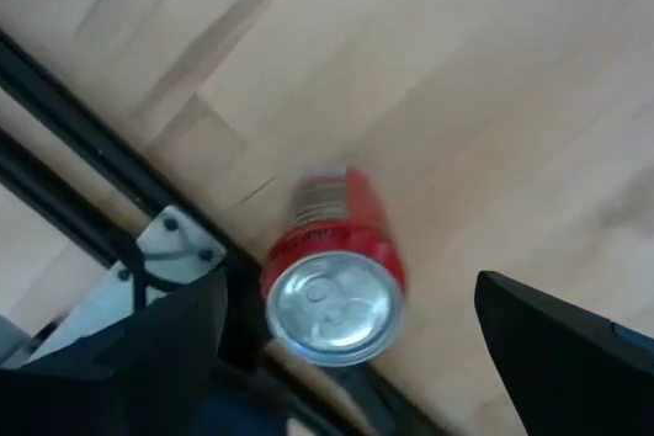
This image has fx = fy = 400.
**How far to go forward till I'm level with the can? (in centimetres)**
4.2 centimetres

